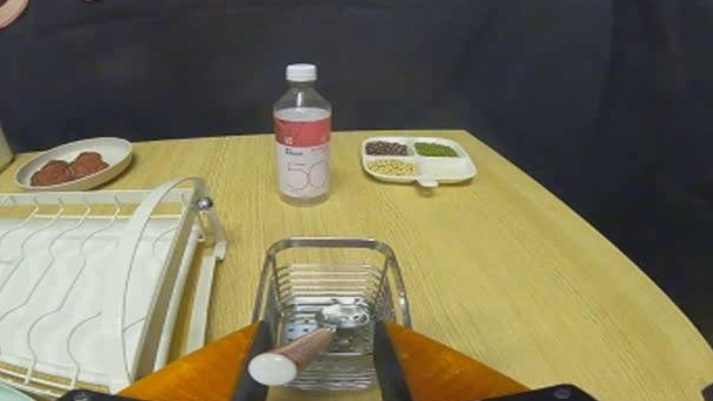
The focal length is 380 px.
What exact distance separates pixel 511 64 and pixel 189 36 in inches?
24.39

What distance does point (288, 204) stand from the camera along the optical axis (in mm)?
453

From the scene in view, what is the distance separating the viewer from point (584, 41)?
64.7 cm

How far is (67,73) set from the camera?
1.838 feet

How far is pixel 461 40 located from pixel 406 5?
131 millimetres

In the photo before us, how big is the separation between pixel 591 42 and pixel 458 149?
1.514ft

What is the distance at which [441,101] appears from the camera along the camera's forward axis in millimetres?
728

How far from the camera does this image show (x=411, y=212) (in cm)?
45.2

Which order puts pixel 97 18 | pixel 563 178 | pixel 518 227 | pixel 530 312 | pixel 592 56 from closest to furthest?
1. pixel 530 312
2. pixel 518 227
3. pixel 97 18
4. pixel 592 56
5. pixel 563 178

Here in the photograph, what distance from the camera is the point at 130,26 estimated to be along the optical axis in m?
0.543

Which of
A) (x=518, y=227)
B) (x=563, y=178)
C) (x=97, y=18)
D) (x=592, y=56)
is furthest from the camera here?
(x=563, y=178)

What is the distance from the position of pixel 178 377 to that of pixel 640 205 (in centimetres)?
94.8

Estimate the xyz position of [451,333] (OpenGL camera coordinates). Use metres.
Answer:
(0.082, -0.127, -0.298)

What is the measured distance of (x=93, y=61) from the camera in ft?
1.844

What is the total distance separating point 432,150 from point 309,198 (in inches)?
9.30

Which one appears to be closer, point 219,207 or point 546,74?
point 219,207

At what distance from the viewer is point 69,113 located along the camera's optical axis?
609 millimetres

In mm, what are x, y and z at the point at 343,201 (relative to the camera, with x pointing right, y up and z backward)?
(-15, -2, -466)

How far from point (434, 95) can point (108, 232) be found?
24.58 inches

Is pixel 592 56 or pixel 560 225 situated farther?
pixel 592 56

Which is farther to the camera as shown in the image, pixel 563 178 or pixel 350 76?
pixel 563 178

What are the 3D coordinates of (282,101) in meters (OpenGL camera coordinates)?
(-0.076, 0.121, -0.387)

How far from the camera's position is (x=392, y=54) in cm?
65.9
